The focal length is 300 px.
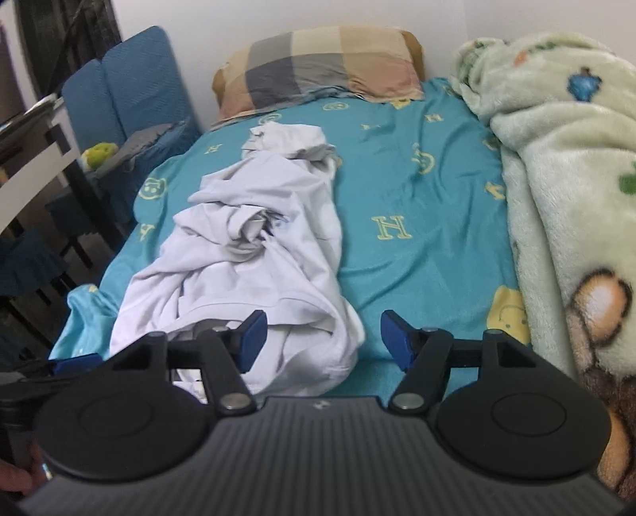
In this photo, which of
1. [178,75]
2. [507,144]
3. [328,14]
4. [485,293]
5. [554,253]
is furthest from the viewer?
[178,75]

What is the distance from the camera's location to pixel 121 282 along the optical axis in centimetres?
39.1

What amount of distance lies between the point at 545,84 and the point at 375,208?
30.2 centimetres

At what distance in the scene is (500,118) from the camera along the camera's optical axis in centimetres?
36.4

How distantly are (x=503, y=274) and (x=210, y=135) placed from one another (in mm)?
862

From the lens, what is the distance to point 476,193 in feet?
1.314

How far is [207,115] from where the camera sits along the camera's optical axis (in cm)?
125.2

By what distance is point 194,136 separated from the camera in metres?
1.180

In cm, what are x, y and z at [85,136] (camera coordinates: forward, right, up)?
(108.7, -123.0, 57.4)

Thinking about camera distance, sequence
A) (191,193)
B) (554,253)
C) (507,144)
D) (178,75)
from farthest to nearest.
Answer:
1. (178,75)
2. (191,193)
3. (507,144)
4. (554,253)

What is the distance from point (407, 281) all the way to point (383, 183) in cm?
20.5

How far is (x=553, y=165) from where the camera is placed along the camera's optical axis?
0.611 feet

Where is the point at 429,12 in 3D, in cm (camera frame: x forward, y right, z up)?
(90.5, 45.8, 100.7)

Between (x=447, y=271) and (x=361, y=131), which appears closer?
(x=447, y=271)

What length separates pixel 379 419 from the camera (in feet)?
0.167

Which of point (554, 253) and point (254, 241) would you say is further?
point (254, 241)

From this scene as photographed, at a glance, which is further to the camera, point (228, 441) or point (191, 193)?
point (191, 193)

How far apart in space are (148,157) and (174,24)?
686 millimetres

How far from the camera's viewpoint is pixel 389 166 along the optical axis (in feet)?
1.616

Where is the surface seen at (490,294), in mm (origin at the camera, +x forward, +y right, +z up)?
(273, 176, -49)

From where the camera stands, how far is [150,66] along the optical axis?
101.2cm

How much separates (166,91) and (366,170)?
1.174 meters

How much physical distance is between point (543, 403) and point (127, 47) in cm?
162.6
